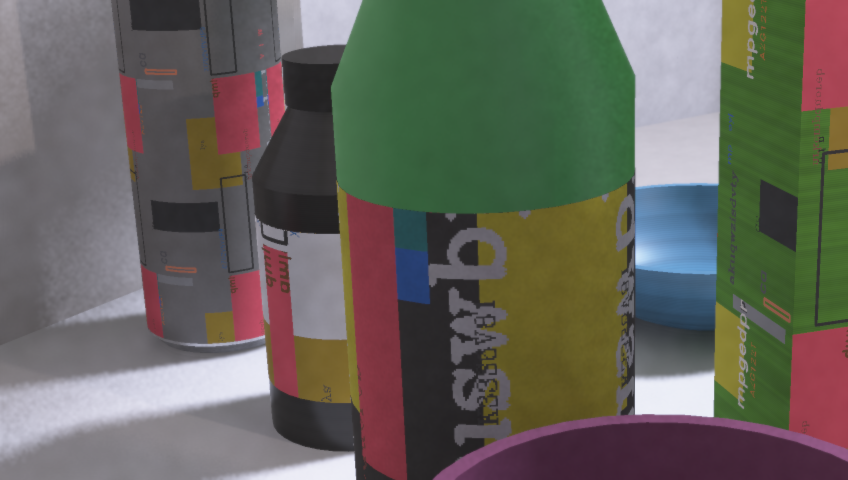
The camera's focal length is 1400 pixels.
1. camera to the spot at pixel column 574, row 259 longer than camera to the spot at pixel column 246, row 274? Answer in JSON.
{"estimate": false}
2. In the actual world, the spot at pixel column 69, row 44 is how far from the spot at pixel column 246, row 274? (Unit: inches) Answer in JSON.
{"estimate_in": 4.2}
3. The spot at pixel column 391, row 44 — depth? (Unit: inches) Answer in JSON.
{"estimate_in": 9.5}
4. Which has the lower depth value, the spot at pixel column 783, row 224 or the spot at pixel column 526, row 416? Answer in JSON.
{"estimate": "spot at pixel column 526, row 416"}
